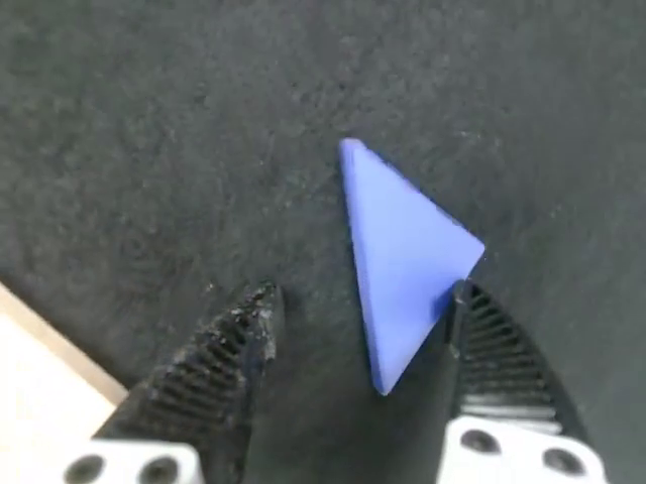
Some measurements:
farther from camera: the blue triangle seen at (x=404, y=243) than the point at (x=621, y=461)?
No
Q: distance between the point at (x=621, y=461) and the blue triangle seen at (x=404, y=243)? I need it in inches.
5.1 inches
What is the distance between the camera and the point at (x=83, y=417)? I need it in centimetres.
10.9 centimetres
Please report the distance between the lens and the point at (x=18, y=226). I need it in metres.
0.100 metres
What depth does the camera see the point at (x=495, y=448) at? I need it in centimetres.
7.7 centimetres
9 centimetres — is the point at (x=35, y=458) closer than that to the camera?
No
